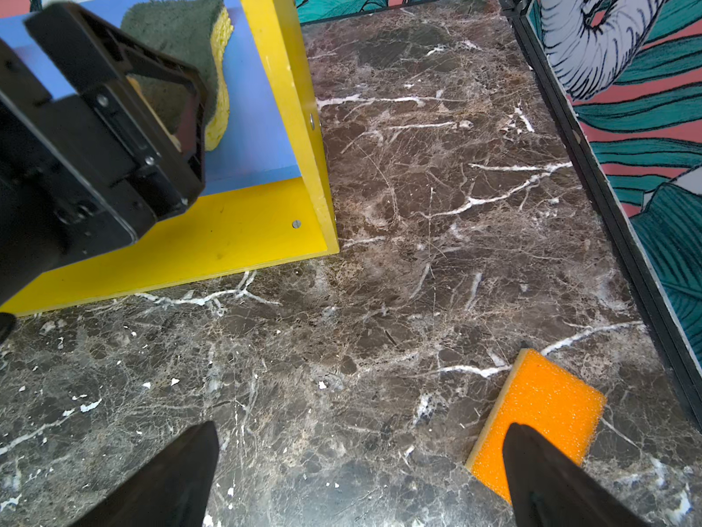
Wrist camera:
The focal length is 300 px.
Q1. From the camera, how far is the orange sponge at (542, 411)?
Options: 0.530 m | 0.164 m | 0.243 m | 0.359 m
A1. 0.243 m

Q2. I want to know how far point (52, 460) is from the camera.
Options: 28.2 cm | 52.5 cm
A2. 28.2 cm

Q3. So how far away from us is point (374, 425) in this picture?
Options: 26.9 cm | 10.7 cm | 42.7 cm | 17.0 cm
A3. 26.9 cm

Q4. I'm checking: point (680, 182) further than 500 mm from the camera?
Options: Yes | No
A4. No

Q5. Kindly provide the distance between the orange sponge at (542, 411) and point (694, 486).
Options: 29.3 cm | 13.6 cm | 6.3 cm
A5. 13.6 cm

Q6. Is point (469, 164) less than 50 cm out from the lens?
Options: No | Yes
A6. Yes

